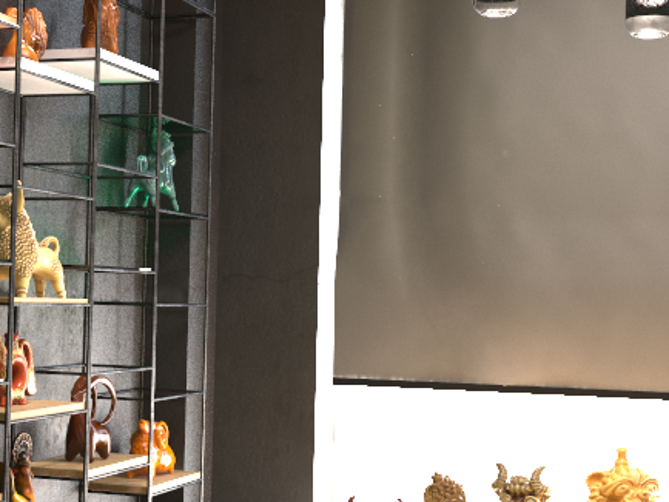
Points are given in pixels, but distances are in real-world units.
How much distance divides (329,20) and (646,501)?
2.32 m

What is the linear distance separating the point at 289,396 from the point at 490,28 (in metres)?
1.66

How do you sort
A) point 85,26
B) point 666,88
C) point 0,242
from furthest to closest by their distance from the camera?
point 666,88 > point 85,26 > point 0,242

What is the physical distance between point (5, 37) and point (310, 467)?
215 cm

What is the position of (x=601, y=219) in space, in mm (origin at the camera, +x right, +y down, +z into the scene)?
(1002, -118, 5172)

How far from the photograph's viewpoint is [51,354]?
182 inches

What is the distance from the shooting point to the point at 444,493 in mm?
4636

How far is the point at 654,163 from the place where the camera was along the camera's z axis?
5.13m

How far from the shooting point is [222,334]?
558 cm

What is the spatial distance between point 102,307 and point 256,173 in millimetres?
945

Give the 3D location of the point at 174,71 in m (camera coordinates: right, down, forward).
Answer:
(-0.63, -0.71, 5.36)

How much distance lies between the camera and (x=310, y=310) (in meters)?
5.47

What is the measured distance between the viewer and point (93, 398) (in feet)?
15.4

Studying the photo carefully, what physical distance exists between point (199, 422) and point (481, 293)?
48.6 inches

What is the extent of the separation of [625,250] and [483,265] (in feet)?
1.74

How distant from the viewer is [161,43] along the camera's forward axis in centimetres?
480

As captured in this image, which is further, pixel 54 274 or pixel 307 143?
pixel 307 143

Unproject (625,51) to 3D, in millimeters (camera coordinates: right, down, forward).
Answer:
(1088, -748, 5174)

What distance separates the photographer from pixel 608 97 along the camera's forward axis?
5.18 metres

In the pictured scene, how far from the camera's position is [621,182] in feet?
16.9

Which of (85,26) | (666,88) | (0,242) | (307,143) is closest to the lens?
(0,242)

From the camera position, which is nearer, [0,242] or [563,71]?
[0,242]

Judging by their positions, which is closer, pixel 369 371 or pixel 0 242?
pixel 0 242
